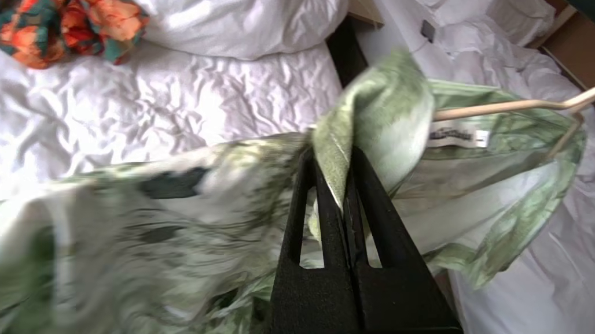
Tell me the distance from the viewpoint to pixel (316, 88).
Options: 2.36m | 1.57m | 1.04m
1.04m
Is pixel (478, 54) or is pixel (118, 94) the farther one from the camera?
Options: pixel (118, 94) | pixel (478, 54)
pixel (478, 54)
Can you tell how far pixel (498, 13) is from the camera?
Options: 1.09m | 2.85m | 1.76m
1.76m
